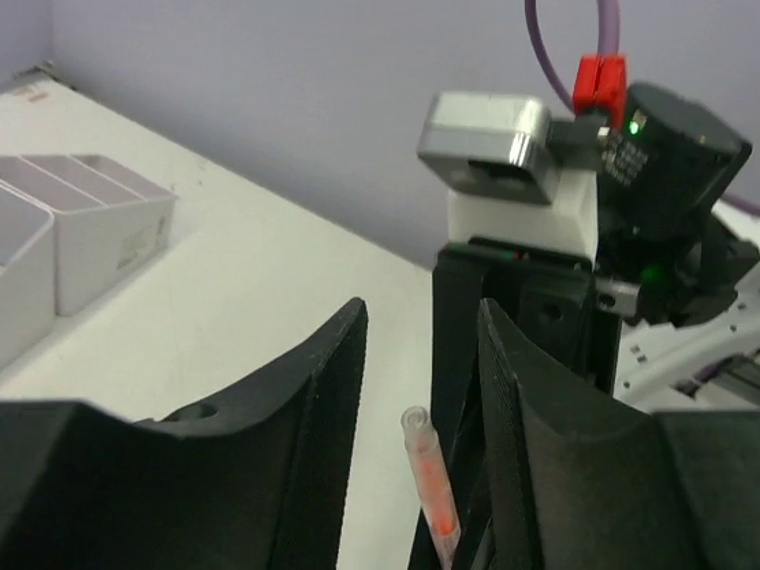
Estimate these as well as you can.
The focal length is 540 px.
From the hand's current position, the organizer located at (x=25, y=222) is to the left.
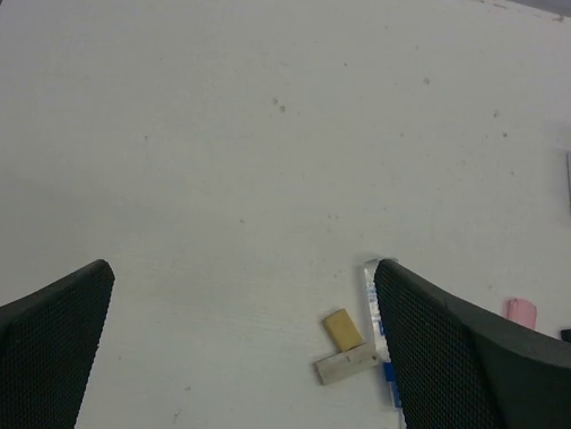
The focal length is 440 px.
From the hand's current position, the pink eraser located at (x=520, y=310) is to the right.
